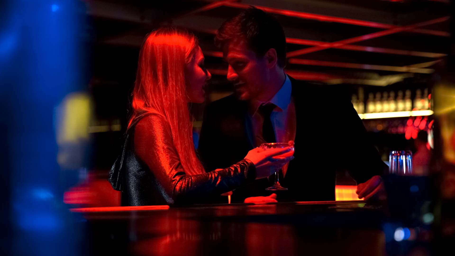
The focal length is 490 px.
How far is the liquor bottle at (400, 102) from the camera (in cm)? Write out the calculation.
Edges: (400, 90), (400, 111)
Real span ≈ 37.1 cm
Span in pixels = 111 - 90 = 21 px
Distance from the camera = focal length · real span / span in pixels = 490 · 37.1 / 21 = 865.7 cm
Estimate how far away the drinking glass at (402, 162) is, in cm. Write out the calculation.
Edges: (400, 150), (400, 174)
Real span ≈ 14.8 cm
Span in pixels = 174 - 150 = 24 px
Distance from the camera = focal length · real span / span in pixels = 490 · 14.8 / 24 = 302.2 cm
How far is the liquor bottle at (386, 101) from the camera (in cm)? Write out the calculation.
Edges: (385, 91), (385, 112)
Real span ≈ 37.6 cm
Span in pixels = 112 - 91 = 21 px
Distance from the camera = focal length · real span / span in pixels = 490 · 37.6 / 21 = 877.3 cm
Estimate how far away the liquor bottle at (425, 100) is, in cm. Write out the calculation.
Edges: (424, 88), (426, 109)
Real span ≈ 35.5 cm
Span in pixels = √((426 - 424)² + (109 - 88)²) = 21 px
Distance from the camera = focal length · real span / span in pixels = 490 · 35.5 / 21 = 828.3 cm
